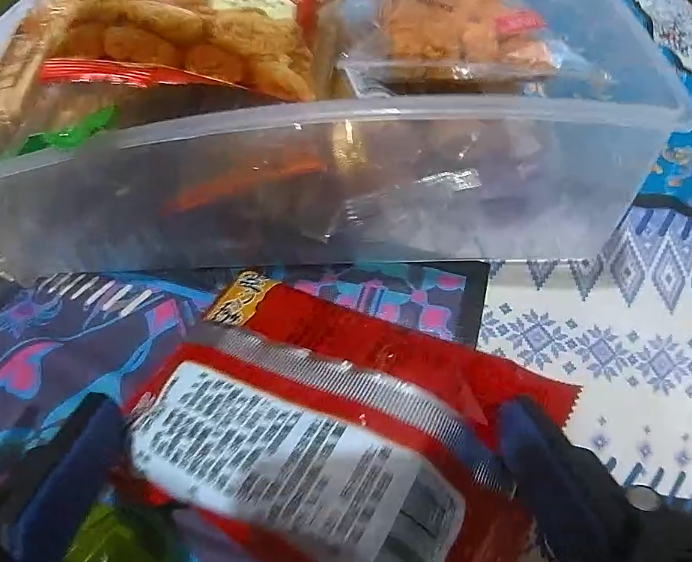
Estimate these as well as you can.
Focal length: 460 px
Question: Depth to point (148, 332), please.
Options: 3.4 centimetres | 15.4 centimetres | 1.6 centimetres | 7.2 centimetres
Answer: 15.4 centimetres

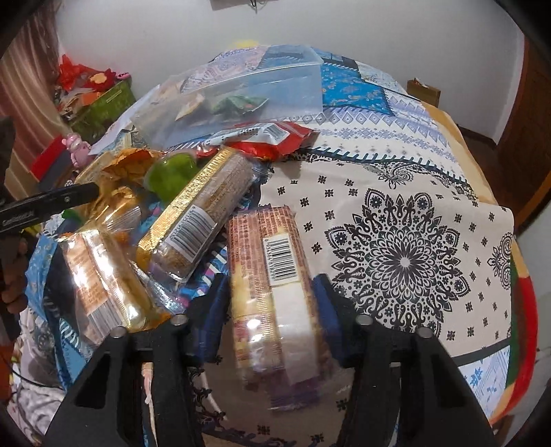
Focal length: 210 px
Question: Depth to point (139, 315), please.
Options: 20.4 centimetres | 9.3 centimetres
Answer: 9.3 centimetres

